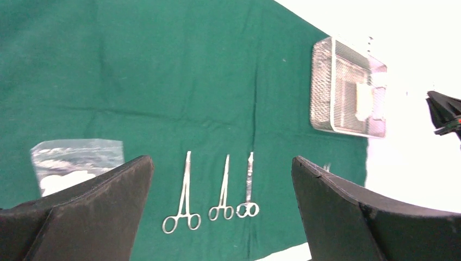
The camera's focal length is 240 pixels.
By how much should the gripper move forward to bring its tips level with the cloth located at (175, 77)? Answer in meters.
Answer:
Still 0.244 meters.
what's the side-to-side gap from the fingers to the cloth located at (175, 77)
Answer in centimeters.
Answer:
It's 8.9 centimeters left.
